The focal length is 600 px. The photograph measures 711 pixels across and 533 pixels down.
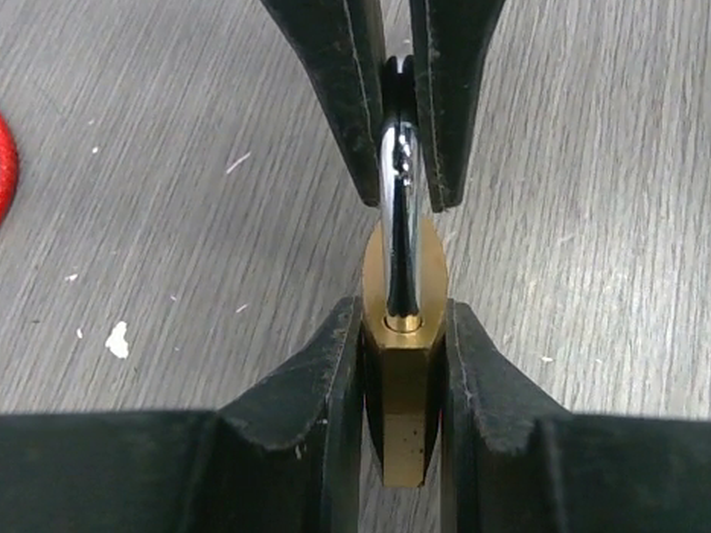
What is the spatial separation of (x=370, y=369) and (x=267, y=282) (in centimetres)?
7.2

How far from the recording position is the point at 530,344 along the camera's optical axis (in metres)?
0.161

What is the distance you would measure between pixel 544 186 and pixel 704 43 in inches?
2.97

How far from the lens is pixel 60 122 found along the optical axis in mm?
212

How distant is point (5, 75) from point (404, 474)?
0.204m

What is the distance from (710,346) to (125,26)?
0.221 meters

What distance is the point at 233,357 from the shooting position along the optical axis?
17.4 centimetres

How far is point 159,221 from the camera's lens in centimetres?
19.2

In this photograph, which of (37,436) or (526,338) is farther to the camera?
(526,338)

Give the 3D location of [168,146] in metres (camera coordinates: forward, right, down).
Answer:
(0.201, -0.061, -0.040)

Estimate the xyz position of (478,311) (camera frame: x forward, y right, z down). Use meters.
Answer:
(0.166, 0.035, 0.013)

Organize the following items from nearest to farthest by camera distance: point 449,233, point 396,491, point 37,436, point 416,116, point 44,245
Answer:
point 37,436
point 416,116
point 396,491
point 449,233
point 44,245

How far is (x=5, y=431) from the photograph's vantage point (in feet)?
0.120

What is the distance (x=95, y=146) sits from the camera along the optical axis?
0.676 feet

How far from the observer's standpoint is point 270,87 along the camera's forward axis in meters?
0.203

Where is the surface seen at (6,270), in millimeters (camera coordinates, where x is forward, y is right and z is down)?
(195, -109, 1)

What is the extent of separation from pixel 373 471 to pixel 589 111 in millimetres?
125

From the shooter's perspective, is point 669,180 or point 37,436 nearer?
point 37,436

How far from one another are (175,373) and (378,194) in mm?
97

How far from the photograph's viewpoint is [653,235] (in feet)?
0.540

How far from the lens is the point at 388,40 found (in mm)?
202

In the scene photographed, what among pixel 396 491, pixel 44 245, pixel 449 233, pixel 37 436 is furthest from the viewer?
pixel 44 245

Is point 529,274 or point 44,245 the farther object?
point 44,245
